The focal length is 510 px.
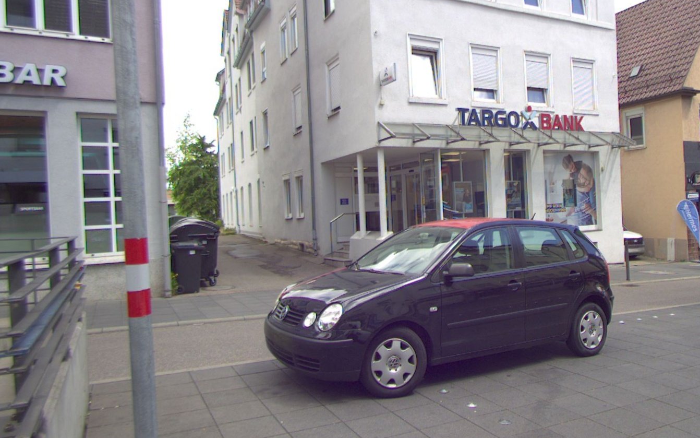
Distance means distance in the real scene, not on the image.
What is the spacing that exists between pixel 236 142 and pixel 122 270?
22698mm

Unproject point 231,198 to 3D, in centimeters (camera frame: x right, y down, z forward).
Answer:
(-811, -137, 3691)

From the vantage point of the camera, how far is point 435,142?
13.9 metres

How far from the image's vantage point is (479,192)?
17.8 metres

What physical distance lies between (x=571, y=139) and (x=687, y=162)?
7.30 meters

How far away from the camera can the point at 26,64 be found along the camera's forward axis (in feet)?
33.6

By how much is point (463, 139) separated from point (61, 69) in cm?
947

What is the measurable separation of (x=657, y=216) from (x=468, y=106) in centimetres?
1122

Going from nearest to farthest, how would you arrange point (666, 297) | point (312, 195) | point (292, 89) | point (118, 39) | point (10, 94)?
point (118, 39) → point (666, 297) → point (10, 94) → point (312, 195) → point (292, 89)

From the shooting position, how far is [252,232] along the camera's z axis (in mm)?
28317

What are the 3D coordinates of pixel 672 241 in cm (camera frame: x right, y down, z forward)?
(1261, 85, 1876)

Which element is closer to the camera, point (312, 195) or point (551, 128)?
point (551, 128)

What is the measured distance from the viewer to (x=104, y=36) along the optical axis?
74.4 inches

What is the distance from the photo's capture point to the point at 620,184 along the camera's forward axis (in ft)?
68.4

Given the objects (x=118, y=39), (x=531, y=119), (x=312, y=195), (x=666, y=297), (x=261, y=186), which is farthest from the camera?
(x=261, y=186)

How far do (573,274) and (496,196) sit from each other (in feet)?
32.0

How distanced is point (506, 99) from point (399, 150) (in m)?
3.52

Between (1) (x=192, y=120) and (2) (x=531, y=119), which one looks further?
(1) (x=192, y=120)

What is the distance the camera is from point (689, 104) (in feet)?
60.7

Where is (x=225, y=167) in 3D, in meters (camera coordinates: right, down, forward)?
(-9.10, -3.69, 39.36)

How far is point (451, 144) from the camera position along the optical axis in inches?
559

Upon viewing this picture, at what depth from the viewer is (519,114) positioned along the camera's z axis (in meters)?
14.9
